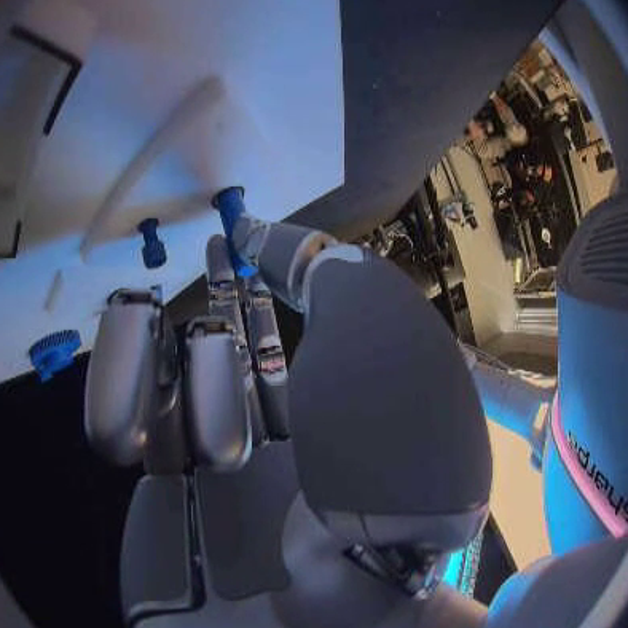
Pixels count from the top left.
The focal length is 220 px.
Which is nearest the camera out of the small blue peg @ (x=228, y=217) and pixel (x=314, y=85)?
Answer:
pixel (x=314, y=85)
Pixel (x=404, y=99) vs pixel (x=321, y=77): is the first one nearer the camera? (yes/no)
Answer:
no
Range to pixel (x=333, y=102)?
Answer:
approximately 3.8 inches
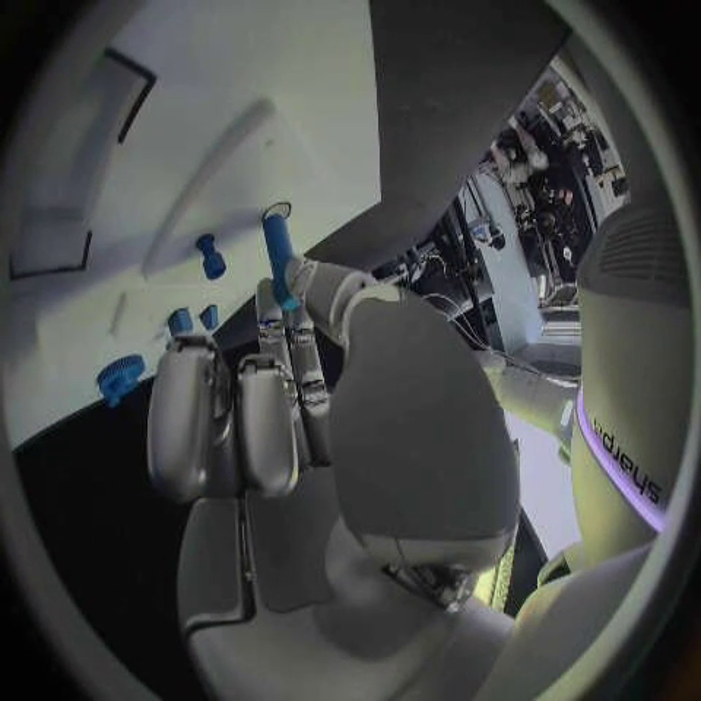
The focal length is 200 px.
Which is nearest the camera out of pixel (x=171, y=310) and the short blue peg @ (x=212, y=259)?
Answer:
the short blue peg @ (x=212, y=259)
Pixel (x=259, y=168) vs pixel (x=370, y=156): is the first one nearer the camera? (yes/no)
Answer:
yes
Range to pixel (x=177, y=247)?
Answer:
approximately 3.2 inches
